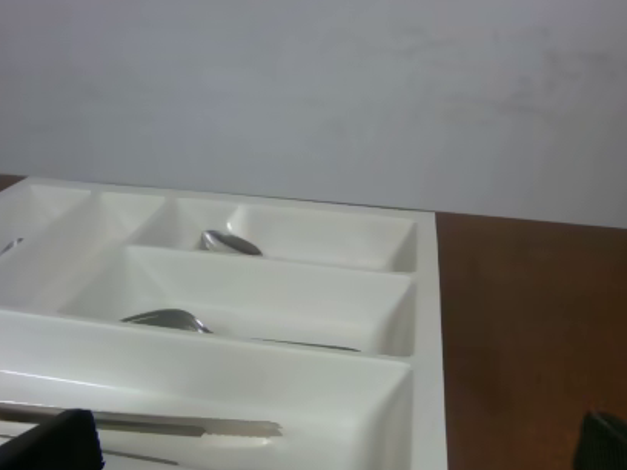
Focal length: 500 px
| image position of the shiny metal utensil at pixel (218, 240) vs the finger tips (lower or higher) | higher |
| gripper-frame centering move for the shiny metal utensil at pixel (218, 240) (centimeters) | left 11.6, down 12.7 |
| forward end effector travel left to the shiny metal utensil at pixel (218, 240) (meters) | 0.388 |
